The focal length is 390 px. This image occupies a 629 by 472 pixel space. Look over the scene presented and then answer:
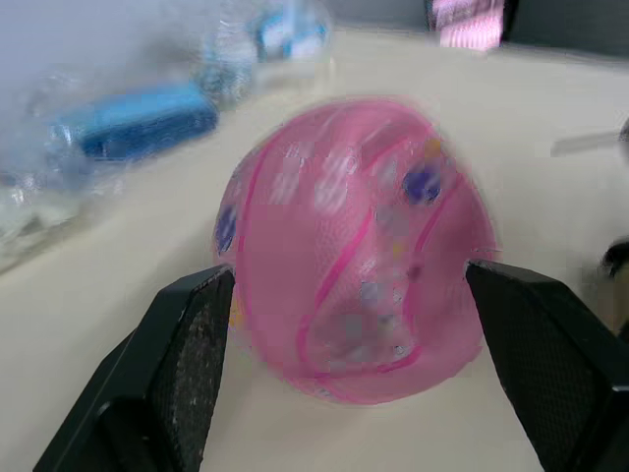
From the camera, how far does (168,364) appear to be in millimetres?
61

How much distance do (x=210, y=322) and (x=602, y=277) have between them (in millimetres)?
298

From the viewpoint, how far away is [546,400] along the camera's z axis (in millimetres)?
70

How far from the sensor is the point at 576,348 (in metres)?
0.062

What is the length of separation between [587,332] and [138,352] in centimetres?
7.4

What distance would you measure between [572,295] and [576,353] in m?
0.015

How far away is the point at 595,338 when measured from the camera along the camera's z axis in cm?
6.3

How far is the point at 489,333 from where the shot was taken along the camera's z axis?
93mm

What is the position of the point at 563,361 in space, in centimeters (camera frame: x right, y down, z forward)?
(4.2, 2.1, 6.5)

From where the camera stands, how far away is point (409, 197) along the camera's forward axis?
0.173m

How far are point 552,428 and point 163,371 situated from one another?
0.068 m

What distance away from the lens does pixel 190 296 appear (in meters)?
0.073

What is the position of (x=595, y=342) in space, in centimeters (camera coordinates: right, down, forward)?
(4.6, 1.7, 6.2)

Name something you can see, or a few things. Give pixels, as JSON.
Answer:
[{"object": "ball", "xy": [360, 251]}]

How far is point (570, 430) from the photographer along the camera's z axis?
64mm
